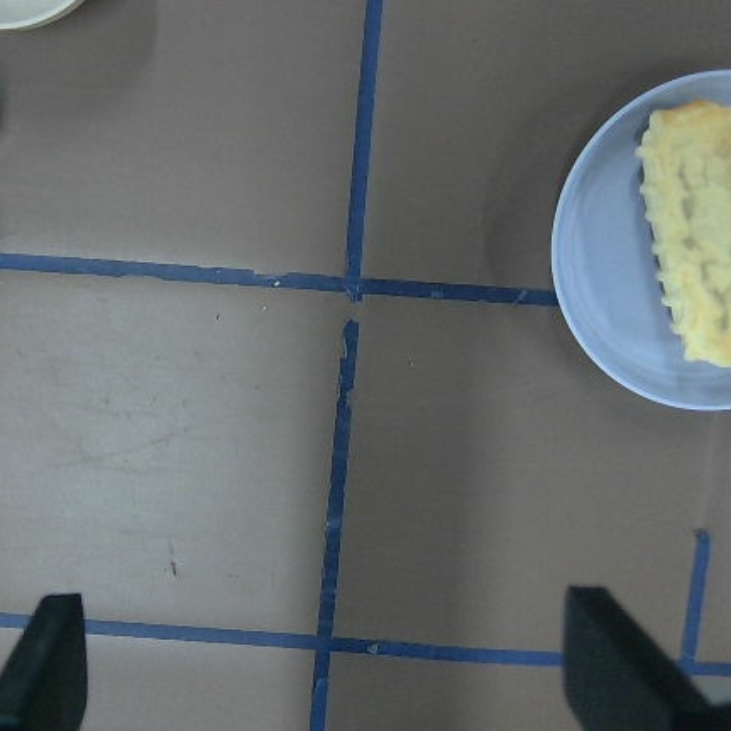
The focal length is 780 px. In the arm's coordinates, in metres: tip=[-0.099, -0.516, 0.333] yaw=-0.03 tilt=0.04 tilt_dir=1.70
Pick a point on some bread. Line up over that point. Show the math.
Bread: at (711, 258)
Where the gripper would land: (284, 378)
Offset right in the picture ~ 0.239 m
Offset up in the picture ~ 0.070 m
Picture right, in the arm's axes = (cos(yaw), sin(yaw)) = (cos(-0.03), sin(-0.03)) = (1.000, -0.030)
Picture up, in the arm's axes = (-sin(yaw), cos(yaw)) = (0.030, 1.000)
Move = offset right * picture right + offset up * picture up = 0.239 * (1.000, -0.030) + 0.070 * (0.030, 1.000) = (0.241, 0.063) m
Target = tip + move = (-0.099, -0.516) + (0.241, 0.063) = (0.142, -0.453) m
Length of the move = sqrt(0.241**2 + 0.063**2) = 0.249 m
Lined up to begin with (within 0.02 m)? 0.249 >= 0.02, so no
